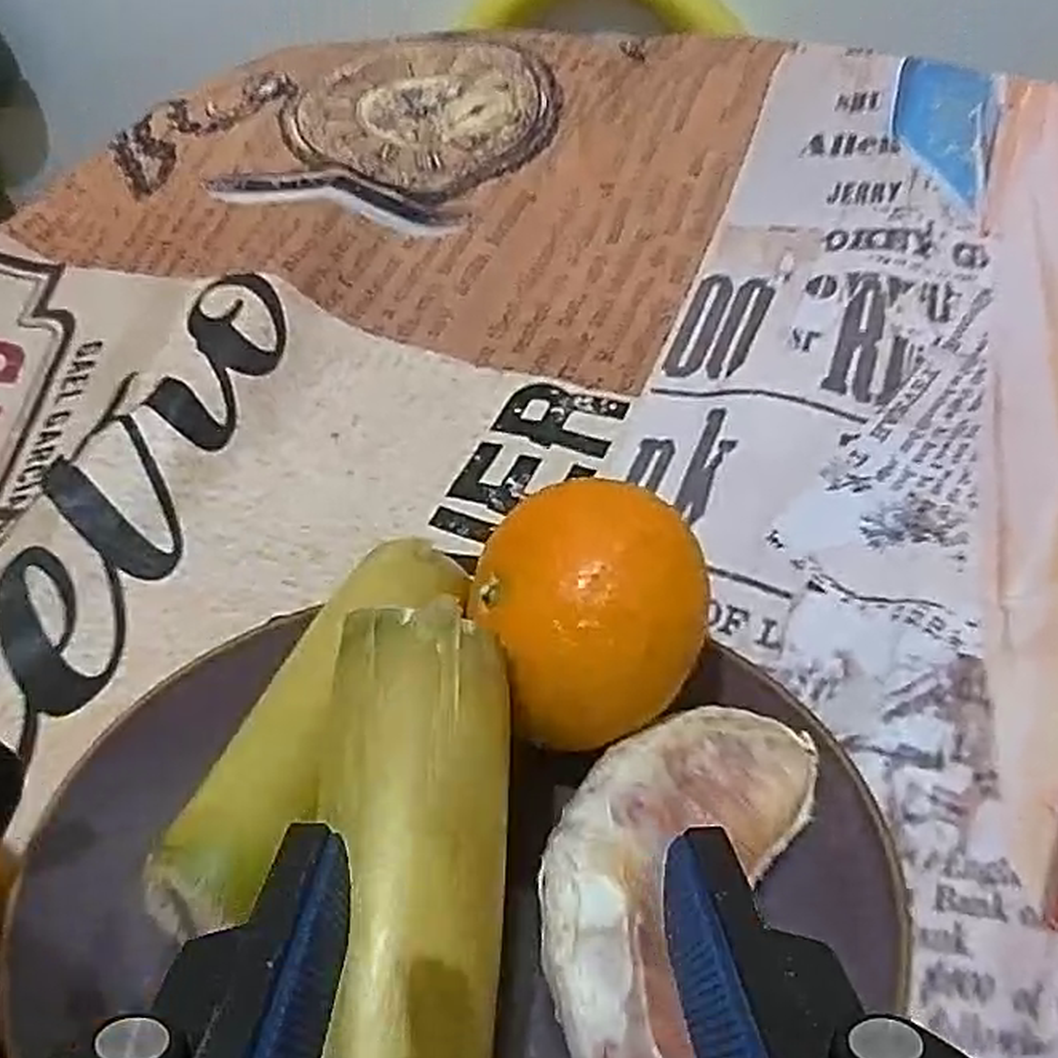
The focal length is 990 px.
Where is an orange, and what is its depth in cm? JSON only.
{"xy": [593, 616], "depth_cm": 20.6}
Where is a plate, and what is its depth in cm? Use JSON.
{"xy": [114, 775], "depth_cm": 22.7}
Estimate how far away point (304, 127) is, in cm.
40.8
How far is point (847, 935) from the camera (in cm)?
19.0
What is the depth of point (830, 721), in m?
0.235
